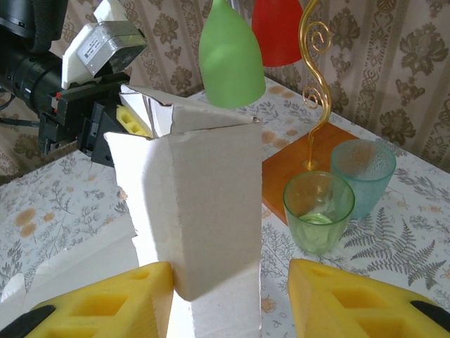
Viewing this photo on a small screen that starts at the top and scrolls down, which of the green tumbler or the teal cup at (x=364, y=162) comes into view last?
the teal cup

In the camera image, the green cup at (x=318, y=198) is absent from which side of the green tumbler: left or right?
left

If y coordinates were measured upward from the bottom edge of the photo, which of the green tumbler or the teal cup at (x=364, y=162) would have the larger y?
the green tumbler

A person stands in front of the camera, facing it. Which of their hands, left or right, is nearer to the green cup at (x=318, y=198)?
left

